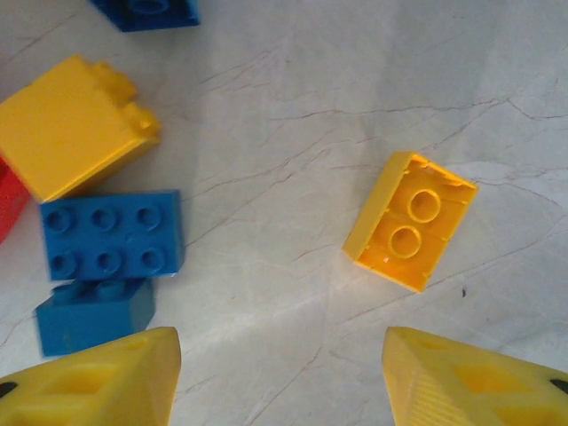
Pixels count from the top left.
Horizontal move in the image needed to bring the small blue brick near column 85, row 315 to the yellow brick near column 419, row 201: right.
Vertical direction in the photo, the yellow brick near column 419, row 201 to the small blue brick near column 85, row 315: down.
